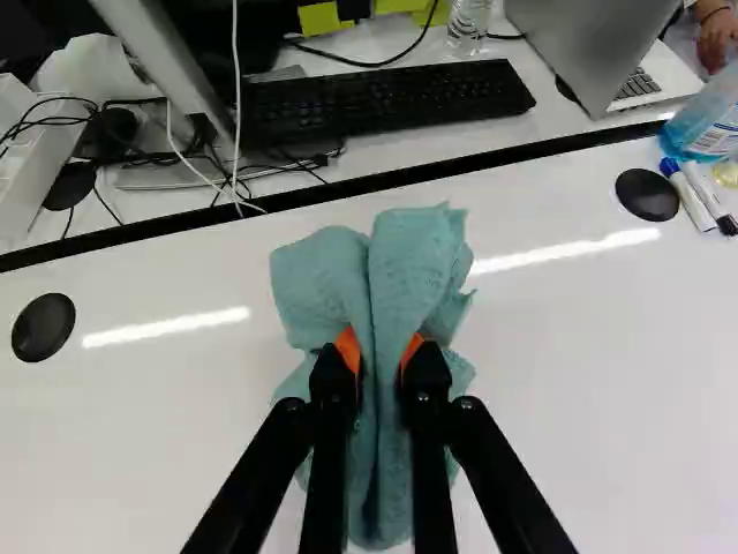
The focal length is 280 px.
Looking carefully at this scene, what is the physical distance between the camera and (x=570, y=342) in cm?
31.8

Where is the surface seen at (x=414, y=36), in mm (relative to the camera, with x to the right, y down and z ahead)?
(64, -460, 499)

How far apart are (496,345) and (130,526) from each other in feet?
1.367

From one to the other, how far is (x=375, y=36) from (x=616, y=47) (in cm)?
38.3

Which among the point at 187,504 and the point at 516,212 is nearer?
the point at 187,504

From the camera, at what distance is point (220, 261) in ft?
1.175

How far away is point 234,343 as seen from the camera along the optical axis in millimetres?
320

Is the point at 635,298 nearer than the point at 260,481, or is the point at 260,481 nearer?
the point at 260,481

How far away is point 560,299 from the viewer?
33.6 centimetres

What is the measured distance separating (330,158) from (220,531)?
42.3cm

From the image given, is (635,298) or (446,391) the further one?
(635,298)

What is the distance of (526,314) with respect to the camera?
331 mm

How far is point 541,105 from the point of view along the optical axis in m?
0.438

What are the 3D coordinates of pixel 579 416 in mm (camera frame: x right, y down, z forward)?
(214, 138, 291)

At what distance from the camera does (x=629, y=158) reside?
40.6cm

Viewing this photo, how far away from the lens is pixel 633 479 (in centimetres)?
27.0

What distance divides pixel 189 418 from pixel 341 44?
0.630 m

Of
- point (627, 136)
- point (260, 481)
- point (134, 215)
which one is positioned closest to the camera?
point (260, 481)

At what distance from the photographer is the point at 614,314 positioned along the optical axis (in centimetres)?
32.8

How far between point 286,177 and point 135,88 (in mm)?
255

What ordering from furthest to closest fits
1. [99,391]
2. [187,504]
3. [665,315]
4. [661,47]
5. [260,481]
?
[661,47], [665,315], [99,391], [187,504], [260,481]

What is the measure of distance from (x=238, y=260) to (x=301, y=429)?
30.0cm

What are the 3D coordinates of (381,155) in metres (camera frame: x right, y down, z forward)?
(0.002, -0.197, 0.411)
